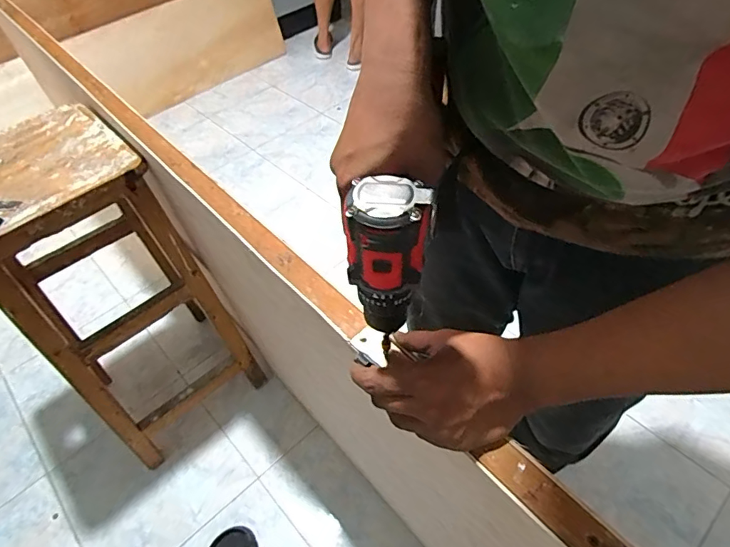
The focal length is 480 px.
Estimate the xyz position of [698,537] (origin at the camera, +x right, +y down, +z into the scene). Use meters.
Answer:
(0.734, 0.582, 1.057)

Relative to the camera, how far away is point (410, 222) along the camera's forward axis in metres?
0.309

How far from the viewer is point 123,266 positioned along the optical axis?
5.800 ft

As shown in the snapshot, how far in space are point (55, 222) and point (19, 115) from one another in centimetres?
183.5

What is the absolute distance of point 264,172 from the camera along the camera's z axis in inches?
80.92

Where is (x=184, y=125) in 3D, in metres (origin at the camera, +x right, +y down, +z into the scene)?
(-0.877, -0.717, 2.302)

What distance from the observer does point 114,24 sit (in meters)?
2.158

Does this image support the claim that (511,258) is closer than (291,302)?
Yes

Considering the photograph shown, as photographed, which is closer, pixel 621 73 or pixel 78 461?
pixel 621 73

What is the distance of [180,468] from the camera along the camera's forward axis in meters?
1.222

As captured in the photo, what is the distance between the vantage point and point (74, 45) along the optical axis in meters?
2.082

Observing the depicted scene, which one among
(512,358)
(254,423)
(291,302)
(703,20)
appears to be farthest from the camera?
(254,423)

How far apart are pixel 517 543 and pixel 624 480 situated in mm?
871

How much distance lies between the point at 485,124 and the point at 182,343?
1.363 m

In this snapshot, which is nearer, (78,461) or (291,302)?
(291,302)

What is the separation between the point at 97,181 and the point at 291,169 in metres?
1.332

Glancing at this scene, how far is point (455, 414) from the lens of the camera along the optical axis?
382 millimetres

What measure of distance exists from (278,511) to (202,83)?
2.203 metres

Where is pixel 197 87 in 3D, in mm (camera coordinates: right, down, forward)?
(-897, -991, 2534)

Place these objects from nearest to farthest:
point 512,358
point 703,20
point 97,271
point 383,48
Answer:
point 703,20
point 383,48
point 512,358
point 97,271

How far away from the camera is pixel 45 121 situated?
0.898 m

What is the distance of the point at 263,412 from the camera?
4.309 feet

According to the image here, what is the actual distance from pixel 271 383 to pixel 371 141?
44.69 inches
